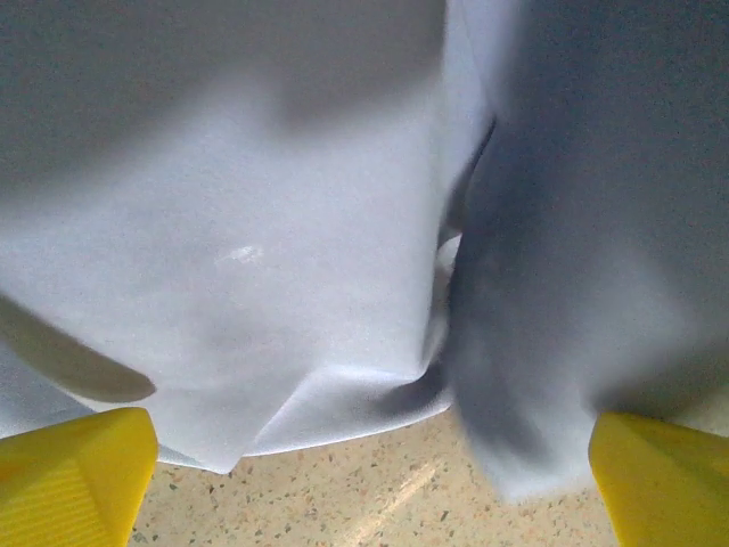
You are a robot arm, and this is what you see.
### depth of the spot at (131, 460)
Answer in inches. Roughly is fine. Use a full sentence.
The image puts the spot at (131, 460) at a depth of 3 inches.

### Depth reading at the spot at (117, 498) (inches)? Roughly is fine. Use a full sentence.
The range from the camera to the spot at (117, 498) is 3 inches.

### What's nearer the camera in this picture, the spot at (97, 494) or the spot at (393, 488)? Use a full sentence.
The spot at (97, 494) and the spot at (393, 488) differ in depth, and the closer of them is the spot at (97, 494).

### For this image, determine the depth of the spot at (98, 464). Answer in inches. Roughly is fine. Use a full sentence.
The spot at (98, 464) has a depth from the camera of 3 inches.

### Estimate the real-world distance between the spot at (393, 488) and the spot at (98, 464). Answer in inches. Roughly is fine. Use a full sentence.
The segment joining the spot at (393, 488) and the spot at (98, 464) has a length of 7 inches.

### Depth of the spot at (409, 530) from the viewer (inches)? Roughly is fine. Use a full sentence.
The scene depth at the spot at (409, 530) is 8 inches.

